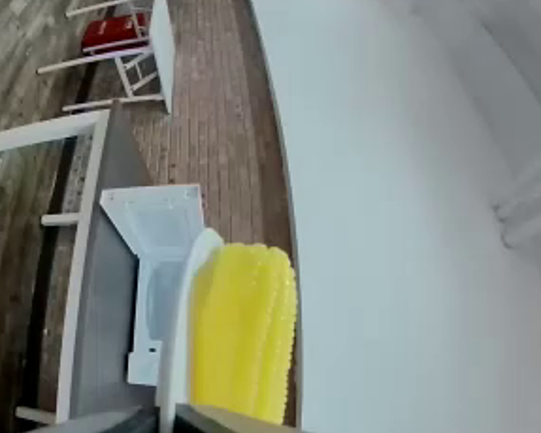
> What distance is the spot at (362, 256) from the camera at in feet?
~4.7 ft.
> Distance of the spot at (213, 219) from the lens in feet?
~5.1 ft.
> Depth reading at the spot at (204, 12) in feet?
~8.1 ft.
